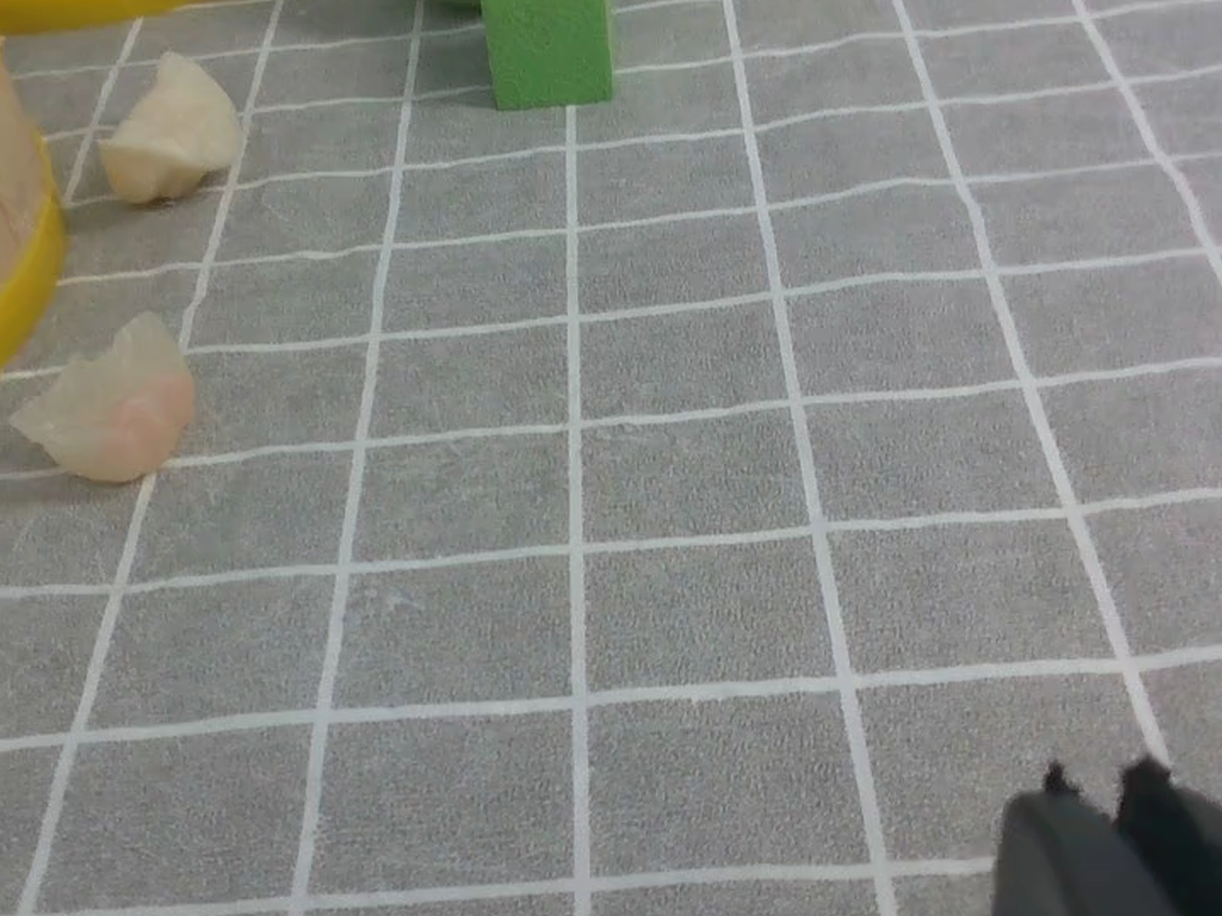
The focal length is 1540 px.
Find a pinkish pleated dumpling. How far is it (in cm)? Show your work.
Position in the image: (107, 417)
Opposite edges: (60, 463), (181, 356)
Span in the image = √((181 - 60)² + (463 - 356)²) = 162 px
Actual span ≈ 3.7 cm
Distance = focal length · actual span / span in the image = 1540 · 3.7 / 162 = 35.2 cm
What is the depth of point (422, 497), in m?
0.334
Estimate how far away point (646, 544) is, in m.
0.312
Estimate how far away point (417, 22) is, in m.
0.494
